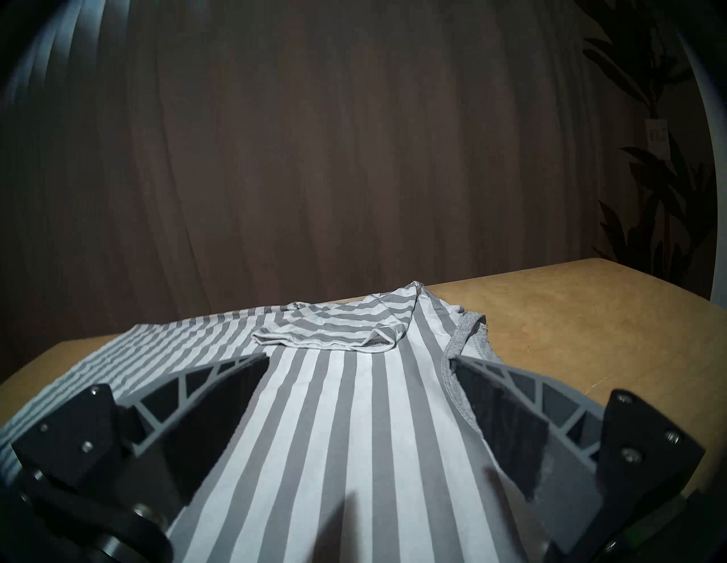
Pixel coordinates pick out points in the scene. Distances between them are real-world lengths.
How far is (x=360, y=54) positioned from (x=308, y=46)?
0.576ft

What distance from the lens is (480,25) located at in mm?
763

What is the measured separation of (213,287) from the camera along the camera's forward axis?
40.91 inches

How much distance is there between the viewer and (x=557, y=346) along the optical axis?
0.252m

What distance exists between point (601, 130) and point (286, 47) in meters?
1.163

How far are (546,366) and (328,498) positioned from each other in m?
0.210

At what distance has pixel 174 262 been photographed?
39.89 inches

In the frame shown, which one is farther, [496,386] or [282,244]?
[282,244]

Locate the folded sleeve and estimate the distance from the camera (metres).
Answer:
[341,325], 0.374 metres

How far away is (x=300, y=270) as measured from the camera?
1011 mm

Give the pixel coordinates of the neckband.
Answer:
[459,350]

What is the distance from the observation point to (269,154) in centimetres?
90.2

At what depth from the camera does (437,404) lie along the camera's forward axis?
0.687ft

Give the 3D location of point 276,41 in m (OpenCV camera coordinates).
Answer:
(-0.278, -0.794, 0.801)

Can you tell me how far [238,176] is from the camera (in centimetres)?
92.6

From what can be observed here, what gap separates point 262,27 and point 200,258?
0.852 meters

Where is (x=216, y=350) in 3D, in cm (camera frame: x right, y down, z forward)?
(-20.0, 10.0, 37.0)

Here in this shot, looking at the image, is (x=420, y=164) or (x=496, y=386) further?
(x=420, y=164)

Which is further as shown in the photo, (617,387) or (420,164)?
(420,164)
